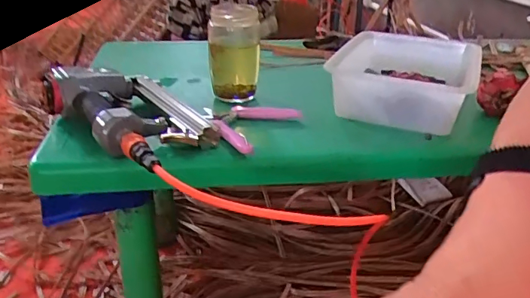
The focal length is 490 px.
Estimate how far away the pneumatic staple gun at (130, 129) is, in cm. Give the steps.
Opposite edges: (46, 76), (218, 141)
Physical size ≈ 24.0 cm
Size in pixels = √((218 − 46)² + (141 − 76)²) = 184 px
Depth = focal length × physical size ÷ size in pixels = 490 × 24.0 ÷ 184 = 63.9 cm
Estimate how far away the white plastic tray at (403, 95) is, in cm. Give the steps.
Opposite edges: (323, 66), (477, 88)
Physical size ≈ 25.9 cm
Size in pixels = √((477 − 323)² + (88 − 66)²) = 156 px
Depth = focal length × physical size ÷ size in pixels = 490 × 25.9 ÷ 156 = 81.4 cm
